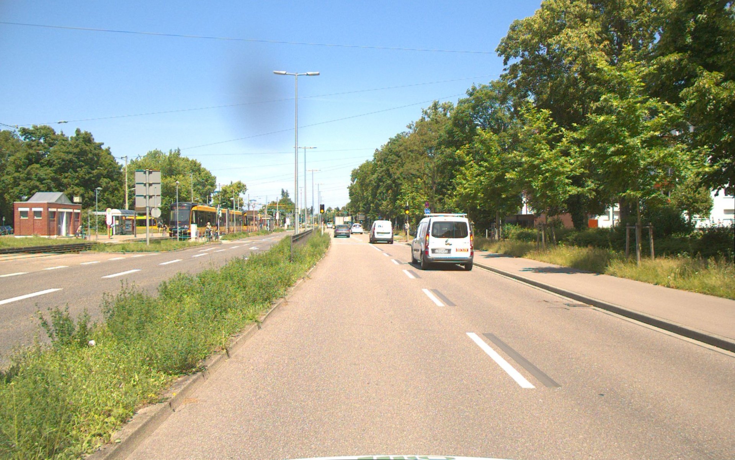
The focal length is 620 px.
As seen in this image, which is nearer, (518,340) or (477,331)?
(518,340)

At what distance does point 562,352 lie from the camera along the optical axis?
7.67 meters

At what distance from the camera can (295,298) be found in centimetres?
1256

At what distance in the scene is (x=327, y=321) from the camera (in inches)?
384

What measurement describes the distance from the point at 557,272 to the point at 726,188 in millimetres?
8701

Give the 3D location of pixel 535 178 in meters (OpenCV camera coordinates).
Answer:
(6.59, -1.85, 25.15)

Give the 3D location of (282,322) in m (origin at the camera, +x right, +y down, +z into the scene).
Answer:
(-1.42, 1.43, 9.66)

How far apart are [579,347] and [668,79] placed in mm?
14570

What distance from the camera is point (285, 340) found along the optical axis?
810 cm

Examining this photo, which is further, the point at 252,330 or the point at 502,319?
the point at 502,319

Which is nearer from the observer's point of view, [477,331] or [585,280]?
[477,331]

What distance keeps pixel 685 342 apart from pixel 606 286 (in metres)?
6.22

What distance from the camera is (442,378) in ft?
20.4

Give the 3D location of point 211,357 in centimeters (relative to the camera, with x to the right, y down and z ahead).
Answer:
(-172, 133, 658)

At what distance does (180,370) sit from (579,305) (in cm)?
876

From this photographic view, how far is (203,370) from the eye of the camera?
595cm

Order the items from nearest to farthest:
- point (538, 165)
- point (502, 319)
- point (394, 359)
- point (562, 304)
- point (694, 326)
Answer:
point (394, 359) < point (694, 326) < point (502, 319) < point (562, 304) < point (538, 165)

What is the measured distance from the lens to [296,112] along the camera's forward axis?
31.4m

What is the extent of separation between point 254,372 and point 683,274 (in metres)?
11.4

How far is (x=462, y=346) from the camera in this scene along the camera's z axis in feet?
26.1

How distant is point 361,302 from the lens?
1214 cm

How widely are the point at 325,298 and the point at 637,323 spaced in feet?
19.4

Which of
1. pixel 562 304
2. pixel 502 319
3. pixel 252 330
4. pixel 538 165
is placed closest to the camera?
pixel 252 330
